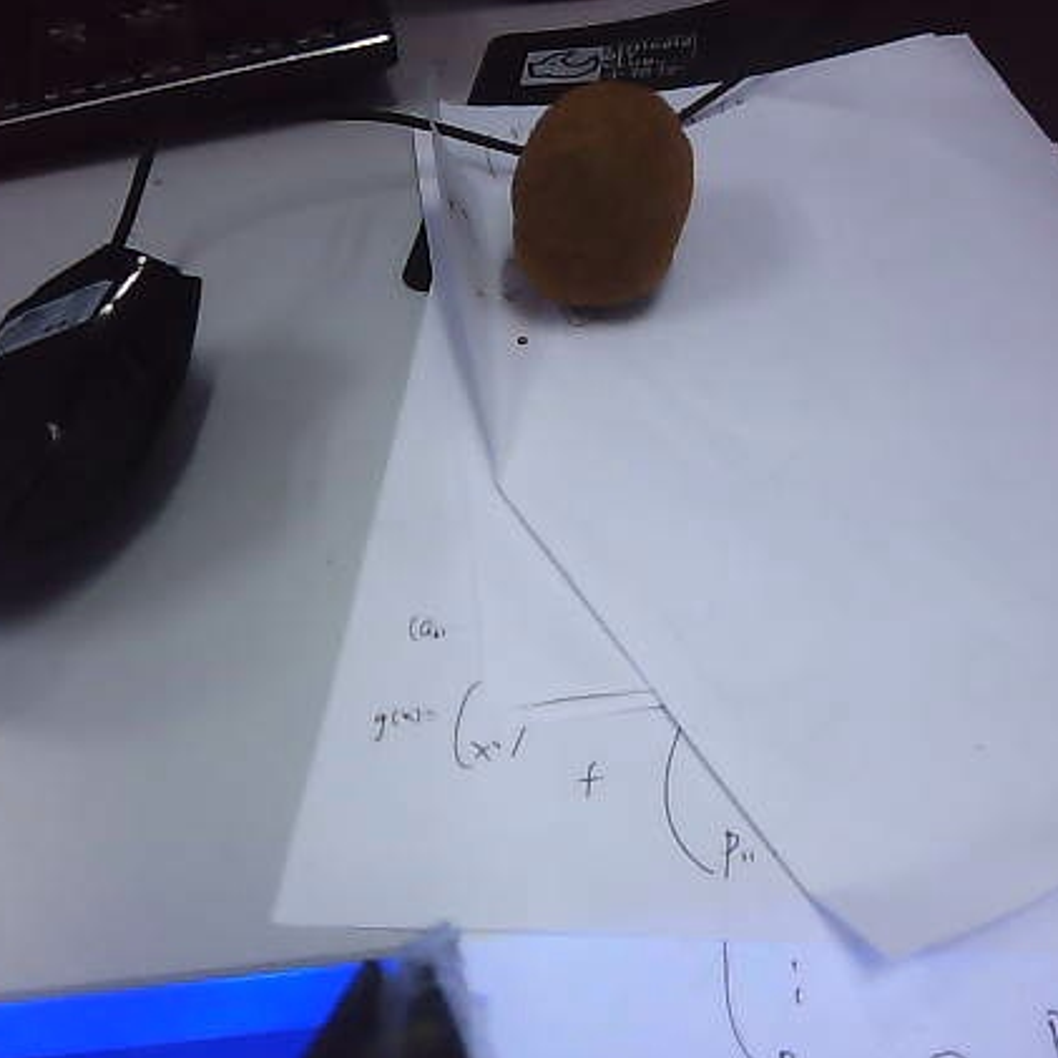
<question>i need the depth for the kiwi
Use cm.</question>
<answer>31.4 centimeters</answer>
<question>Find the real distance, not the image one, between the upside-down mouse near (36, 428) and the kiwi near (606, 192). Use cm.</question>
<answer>16.1 centimeters</answer>
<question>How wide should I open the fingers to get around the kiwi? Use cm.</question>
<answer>5.0 centimeters</answer>
